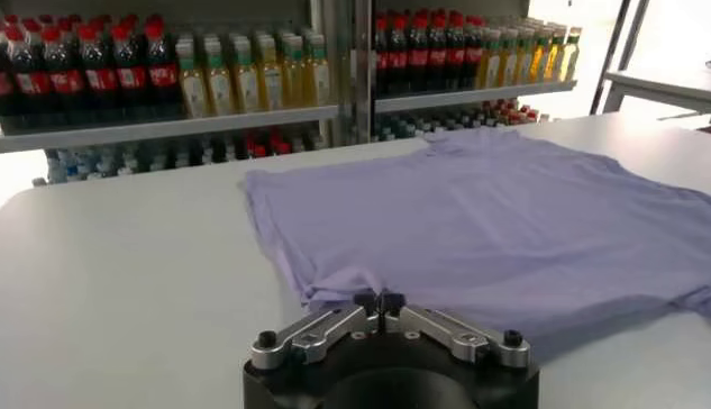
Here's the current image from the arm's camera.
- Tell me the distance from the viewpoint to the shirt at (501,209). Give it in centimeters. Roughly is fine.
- around 47 cm
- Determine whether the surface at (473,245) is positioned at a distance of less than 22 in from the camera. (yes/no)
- yes
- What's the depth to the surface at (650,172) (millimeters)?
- around 566 mm
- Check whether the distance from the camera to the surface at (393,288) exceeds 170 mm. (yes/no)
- yes
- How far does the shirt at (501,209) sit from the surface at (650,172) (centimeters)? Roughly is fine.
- around 29 cm
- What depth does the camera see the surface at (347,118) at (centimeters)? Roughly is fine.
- around 113 cm
